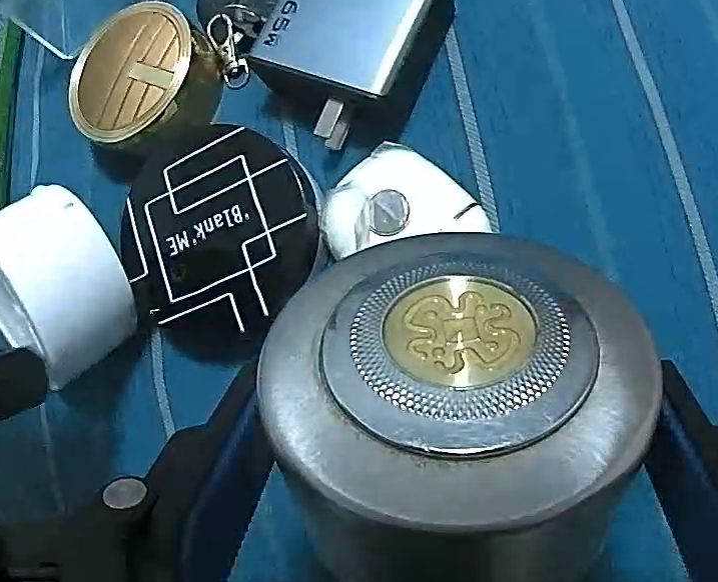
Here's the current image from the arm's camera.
Operator: Quick one: depth of pixel (422, 272)?
Robot: 11.1 centimeters or so.
Operator: Camera distance of the heavy round metal tin at (463, 400)?
Robot: It's about 9.3 centimeters away.
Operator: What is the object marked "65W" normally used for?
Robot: It is normally used to charge or power electronic devices.
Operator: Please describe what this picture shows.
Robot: A gripper is positioned around a round silver container with a gold emblem, above a striped blue cloth on which several other items lie, including a black round case, a gold round container, white objects and a power adapter.
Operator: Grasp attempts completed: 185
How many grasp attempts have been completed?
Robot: A total of 185 grasp attempts have been completed.
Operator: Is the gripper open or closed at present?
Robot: Partly open, around a round container.
